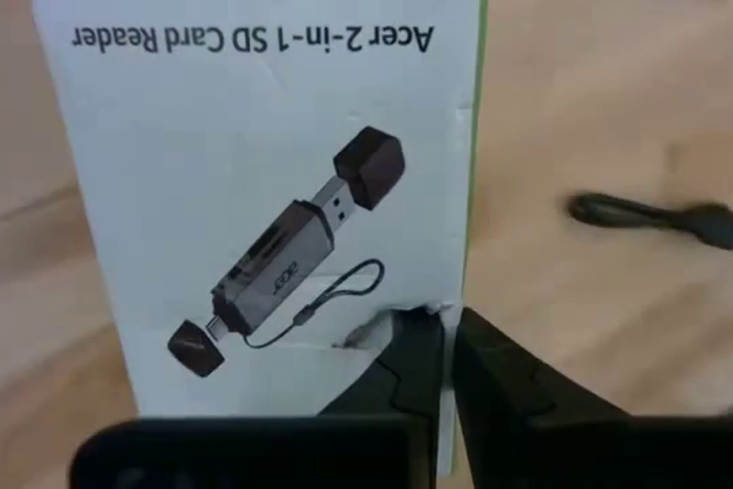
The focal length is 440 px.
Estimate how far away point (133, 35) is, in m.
0.080
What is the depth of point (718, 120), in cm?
21.4
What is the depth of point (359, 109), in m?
0.085
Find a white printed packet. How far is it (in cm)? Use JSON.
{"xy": [268, 177], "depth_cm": 9.0}
